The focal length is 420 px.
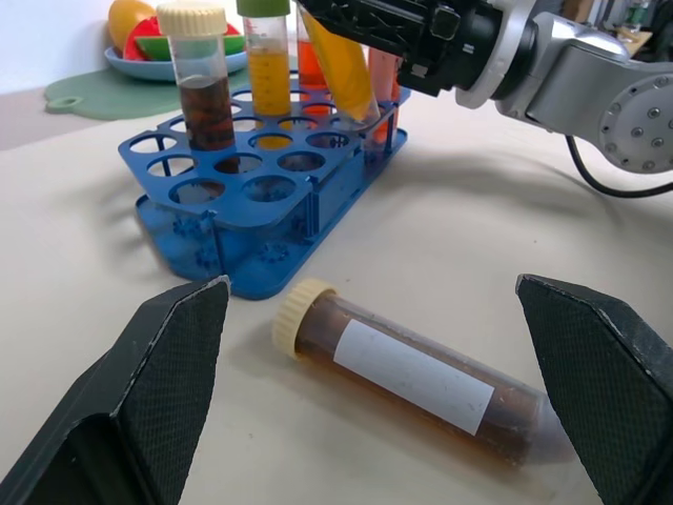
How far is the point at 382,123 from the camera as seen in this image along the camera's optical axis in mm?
300

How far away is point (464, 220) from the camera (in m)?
0.27

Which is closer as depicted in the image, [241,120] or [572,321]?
[572,321]

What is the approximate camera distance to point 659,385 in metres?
0.06

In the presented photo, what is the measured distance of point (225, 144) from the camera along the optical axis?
256 millimetres

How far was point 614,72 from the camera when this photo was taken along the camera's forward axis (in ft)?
0.77

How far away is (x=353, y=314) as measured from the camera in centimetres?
17.0

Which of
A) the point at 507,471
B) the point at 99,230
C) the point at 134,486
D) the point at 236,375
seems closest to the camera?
the point at 134,486

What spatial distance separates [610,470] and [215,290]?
82 millimetres

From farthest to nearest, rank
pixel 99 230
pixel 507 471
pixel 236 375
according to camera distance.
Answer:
pixel 99 230
pixel 236 375
pixel 507 471

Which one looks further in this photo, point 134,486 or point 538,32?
point 538,32

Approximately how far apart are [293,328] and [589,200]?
0.785 ft

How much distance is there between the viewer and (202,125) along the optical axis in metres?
0.24

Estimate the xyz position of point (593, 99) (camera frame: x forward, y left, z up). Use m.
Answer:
(0.248, -0.156, 0.094)

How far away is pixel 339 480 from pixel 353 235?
0.489ft

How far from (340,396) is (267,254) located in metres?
0.10

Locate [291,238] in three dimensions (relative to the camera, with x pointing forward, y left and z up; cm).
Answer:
(24.7, 2.6, 0.9)

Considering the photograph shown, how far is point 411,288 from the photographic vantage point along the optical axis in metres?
0.22

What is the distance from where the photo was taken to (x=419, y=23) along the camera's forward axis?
230mm

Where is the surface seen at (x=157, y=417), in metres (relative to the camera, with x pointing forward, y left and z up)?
(0.065, 0.028, -0.026)

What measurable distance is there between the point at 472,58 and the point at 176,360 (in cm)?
24.2

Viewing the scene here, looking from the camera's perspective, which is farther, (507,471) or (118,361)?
(507,471)

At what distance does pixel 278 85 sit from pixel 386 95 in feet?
0.29
